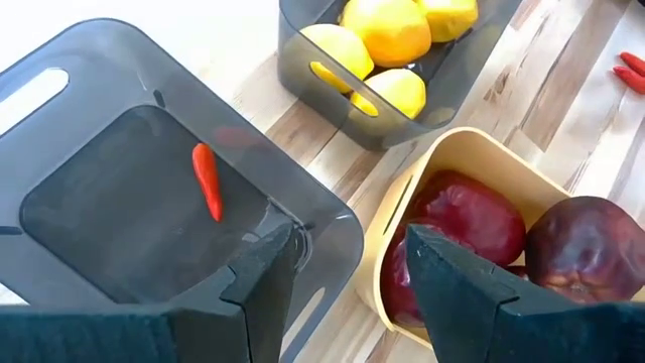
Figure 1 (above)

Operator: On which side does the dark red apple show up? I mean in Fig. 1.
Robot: right
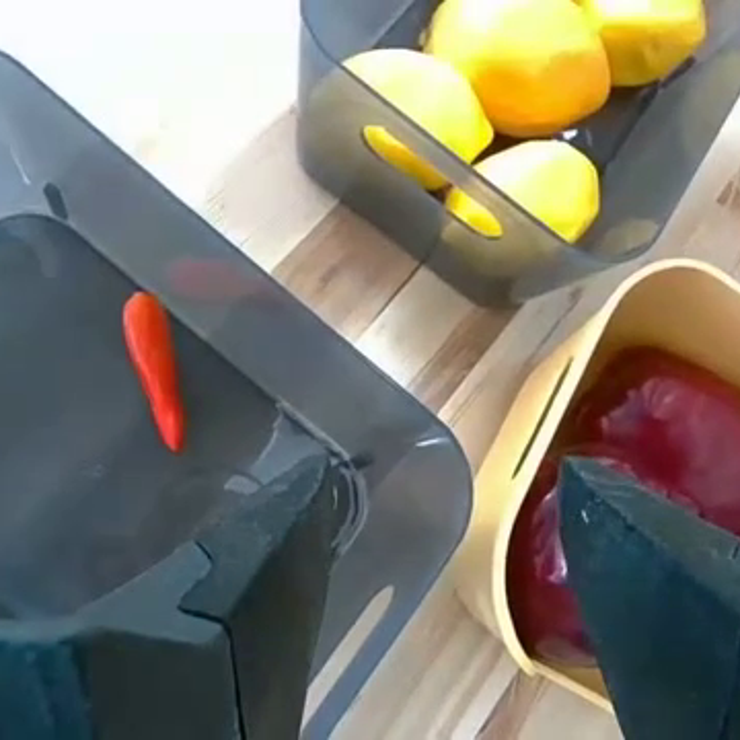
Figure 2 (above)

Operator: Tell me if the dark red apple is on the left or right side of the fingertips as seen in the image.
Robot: right
